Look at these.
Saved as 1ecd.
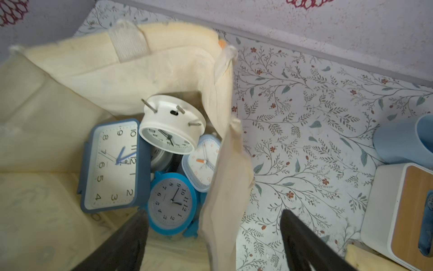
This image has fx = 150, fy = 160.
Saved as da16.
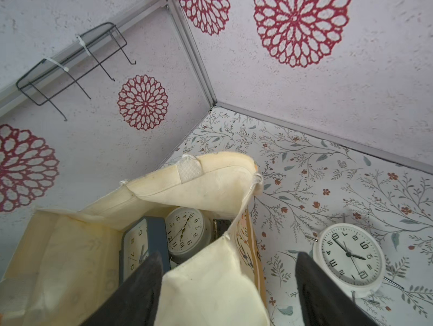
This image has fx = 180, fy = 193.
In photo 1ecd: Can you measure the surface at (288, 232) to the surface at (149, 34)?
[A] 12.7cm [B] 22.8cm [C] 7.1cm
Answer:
B
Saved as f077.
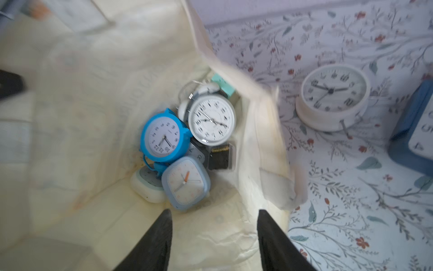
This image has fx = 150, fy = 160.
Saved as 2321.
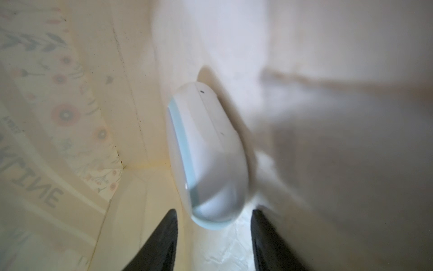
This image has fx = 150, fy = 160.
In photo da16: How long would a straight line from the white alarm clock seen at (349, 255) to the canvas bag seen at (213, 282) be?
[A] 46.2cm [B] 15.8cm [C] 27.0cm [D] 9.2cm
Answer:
C
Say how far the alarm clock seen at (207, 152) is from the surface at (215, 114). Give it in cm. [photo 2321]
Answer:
2.2cm
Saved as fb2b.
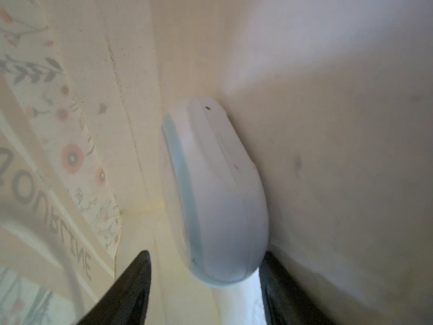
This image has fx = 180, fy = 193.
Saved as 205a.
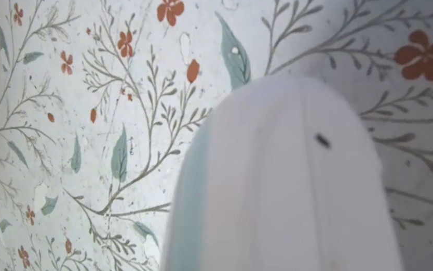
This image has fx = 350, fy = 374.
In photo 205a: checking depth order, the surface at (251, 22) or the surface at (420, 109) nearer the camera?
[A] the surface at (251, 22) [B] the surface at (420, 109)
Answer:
B
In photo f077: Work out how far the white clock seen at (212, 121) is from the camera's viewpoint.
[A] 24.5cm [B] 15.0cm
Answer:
A
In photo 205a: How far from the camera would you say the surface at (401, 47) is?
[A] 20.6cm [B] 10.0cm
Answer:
B
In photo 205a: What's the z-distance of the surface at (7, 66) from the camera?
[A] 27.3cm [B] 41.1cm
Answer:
A
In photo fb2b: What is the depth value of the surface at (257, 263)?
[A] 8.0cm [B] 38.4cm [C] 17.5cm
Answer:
A
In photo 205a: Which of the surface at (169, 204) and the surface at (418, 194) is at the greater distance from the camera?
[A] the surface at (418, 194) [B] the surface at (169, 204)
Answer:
B
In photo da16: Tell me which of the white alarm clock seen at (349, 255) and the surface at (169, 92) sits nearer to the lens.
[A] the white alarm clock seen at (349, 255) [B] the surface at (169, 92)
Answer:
A
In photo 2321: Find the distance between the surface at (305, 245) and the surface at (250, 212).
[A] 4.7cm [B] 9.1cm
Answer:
A
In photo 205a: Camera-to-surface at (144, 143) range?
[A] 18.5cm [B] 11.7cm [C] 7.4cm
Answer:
A
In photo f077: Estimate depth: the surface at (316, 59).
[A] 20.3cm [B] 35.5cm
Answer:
B
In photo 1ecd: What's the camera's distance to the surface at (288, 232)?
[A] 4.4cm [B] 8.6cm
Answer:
B
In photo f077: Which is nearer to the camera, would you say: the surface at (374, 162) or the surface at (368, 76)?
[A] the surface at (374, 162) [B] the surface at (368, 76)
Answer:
A
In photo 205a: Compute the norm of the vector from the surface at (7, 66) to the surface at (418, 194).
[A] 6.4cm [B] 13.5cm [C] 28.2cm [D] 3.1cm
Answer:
C
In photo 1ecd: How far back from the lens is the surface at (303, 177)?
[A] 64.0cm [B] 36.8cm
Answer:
B
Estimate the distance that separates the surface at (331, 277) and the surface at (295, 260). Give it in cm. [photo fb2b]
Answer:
1.7cm
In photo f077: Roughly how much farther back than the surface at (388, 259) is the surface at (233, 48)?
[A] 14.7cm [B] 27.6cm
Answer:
B
